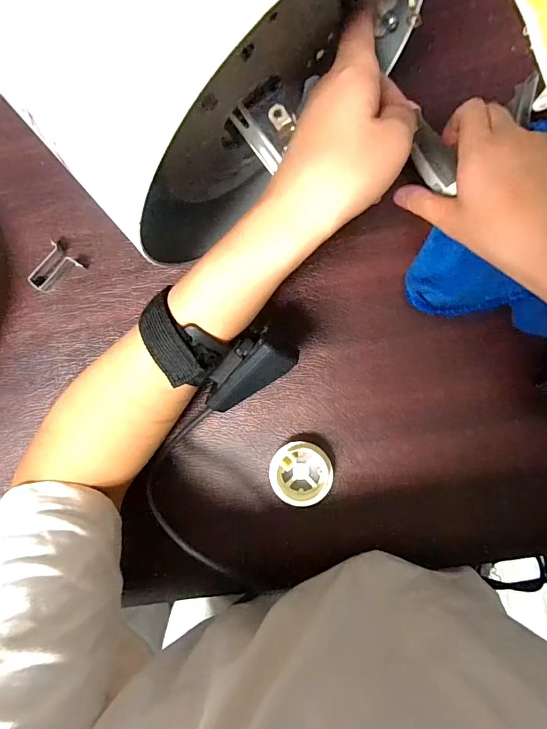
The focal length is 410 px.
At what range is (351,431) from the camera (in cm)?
33.5

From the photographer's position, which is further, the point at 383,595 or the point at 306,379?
the point at 306,379

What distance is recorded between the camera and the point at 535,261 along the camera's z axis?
0.26 m

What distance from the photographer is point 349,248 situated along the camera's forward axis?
1.139 ft

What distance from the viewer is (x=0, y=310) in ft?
1.19

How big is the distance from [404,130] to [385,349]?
0.548 ft

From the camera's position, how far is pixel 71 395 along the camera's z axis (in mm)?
262

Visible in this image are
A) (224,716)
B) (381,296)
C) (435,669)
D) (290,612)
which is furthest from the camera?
(381,296)

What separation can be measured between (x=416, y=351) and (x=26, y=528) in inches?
11.51

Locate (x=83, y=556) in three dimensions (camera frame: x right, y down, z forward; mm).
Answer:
(-108, 109, 235)

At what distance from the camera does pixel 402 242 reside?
1.116ft

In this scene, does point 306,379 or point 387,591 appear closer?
point 387,591

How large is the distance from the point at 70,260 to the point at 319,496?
0.28 metres

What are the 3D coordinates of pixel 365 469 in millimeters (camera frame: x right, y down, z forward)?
(74, 85, 333)

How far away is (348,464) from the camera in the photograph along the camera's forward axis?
333mm

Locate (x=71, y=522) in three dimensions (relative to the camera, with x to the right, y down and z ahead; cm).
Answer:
(-11.9, 9.3, 24.4)

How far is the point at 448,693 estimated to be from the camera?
0.639 feet

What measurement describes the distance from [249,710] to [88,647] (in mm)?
88

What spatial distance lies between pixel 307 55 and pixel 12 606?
13.44 inches

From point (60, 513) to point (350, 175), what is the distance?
24.9 cm

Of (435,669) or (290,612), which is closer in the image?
(435,669)

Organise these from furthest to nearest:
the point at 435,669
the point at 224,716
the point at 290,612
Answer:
the point at 290,612
the point at 435,669
the point at 224,716

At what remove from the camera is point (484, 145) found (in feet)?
0.86
